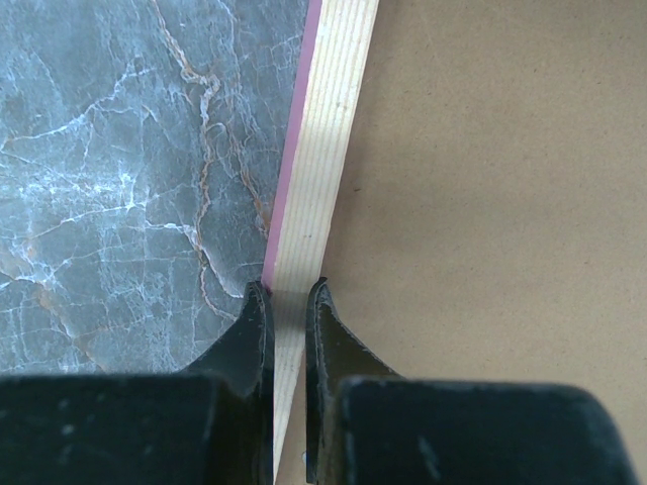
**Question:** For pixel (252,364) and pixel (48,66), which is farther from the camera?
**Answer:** pixel (48,66)

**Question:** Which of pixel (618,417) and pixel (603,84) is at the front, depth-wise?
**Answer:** pixel (603,84)

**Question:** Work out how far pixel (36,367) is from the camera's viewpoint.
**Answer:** 5.8 in

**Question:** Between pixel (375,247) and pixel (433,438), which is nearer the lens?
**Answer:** pixel (433,438)

